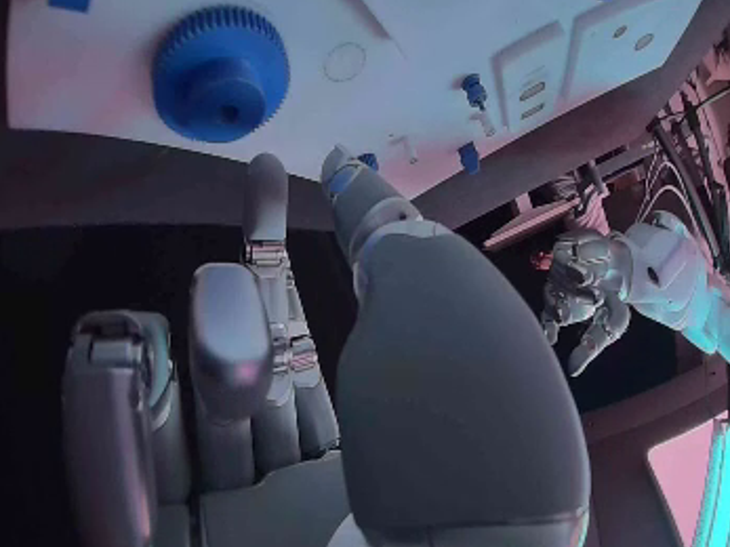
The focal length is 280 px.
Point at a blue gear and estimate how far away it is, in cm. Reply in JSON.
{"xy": [219, 72], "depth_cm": 8.8}
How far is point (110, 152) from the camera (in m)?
0.115
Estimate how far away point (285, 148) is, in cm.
17.5
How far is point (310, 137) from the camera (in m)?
0.174
